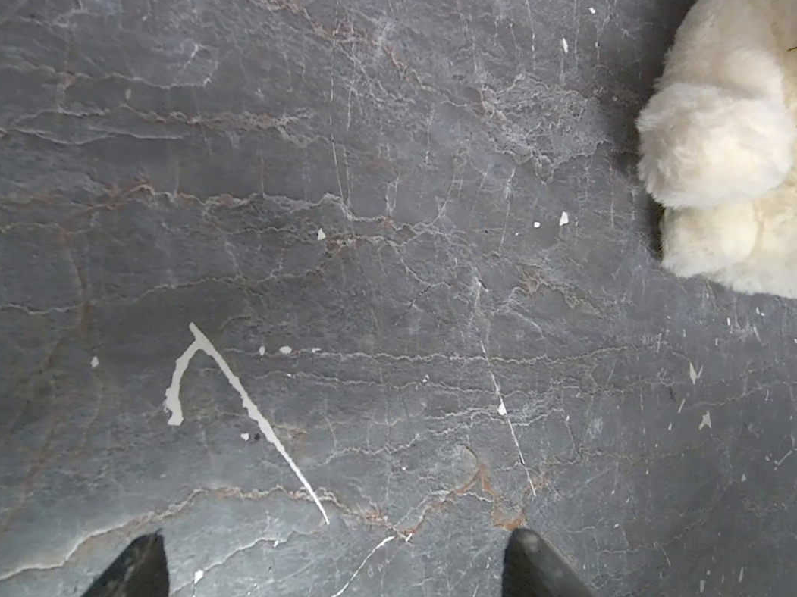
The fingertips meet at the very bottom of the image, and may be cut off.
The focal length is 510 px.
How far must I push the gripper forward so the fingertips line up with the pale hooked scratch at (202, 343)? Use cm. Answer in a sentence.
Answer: Moving straight along its axis, the tool tip reaches the level of the pale hooked scratch at (202, 343) after 5.5 centimeters.
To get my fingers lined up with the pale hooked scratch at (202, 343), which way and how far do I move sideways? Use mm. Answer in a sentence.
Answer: Measured left/right from the fingertips, the pale hooked scratch at (202, 343) sits 36 millimeters left.
